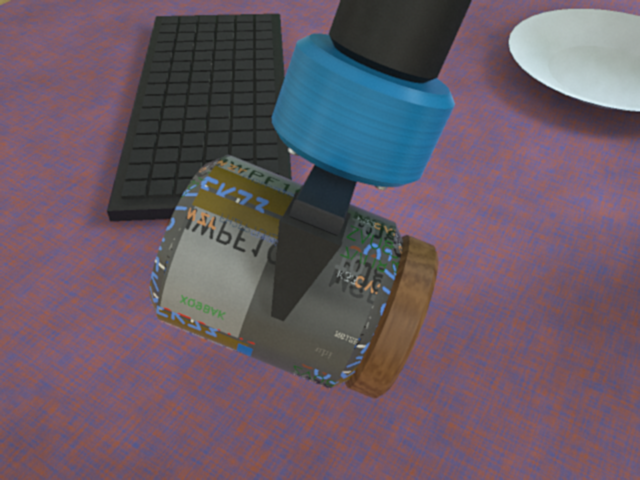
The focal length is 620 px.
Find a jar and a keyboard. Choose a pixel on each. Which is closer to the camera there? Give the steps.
Jar: pixel (236, 281), depth ≈ 21.7 cm
Keyboard: pixel (200, 108), depth ≈ 51.1 cm
Depths: 21.7 < 51.1
Closer to the camera: jar
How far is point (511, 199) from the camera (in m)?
0.46
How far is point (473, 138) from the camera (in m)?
0.52
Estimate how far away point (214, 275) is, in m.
0.22
